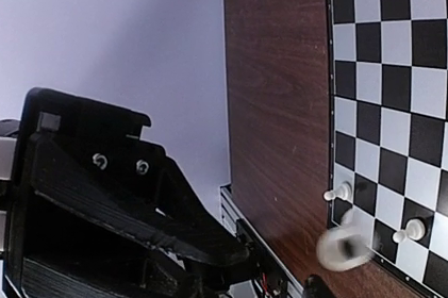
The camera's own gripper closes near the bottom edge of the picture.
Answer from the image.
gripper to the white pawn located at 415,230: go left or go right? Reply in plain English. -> Confirmed: right.
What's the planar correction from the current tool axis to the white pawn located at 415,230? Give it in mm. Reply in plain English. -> Shift 117 millimetres right and 88 millimetres down.
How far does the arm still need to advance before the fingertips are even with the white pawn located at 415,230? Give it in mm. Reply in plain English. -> 107 millimetres in the pointing direction.
